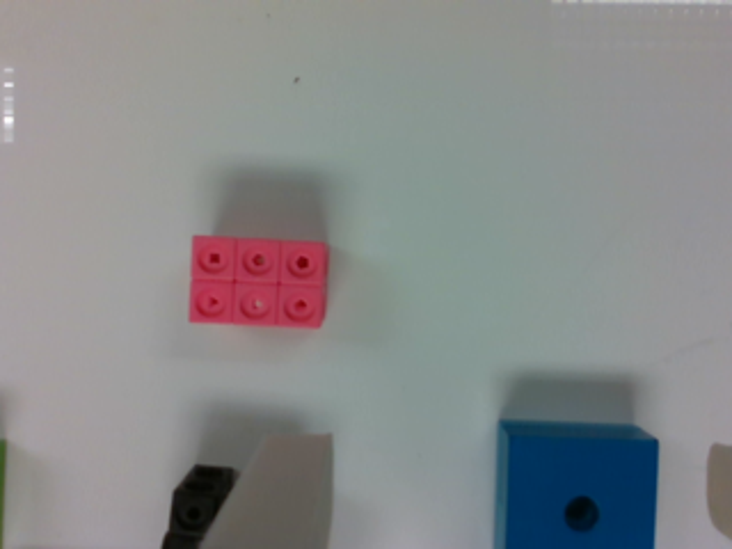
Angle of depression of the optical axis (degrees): 89
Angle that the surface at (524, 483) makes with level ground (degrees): 3
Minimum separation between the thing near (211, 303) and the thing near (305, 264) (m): 0.021
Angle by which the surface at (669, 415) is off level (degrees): 0
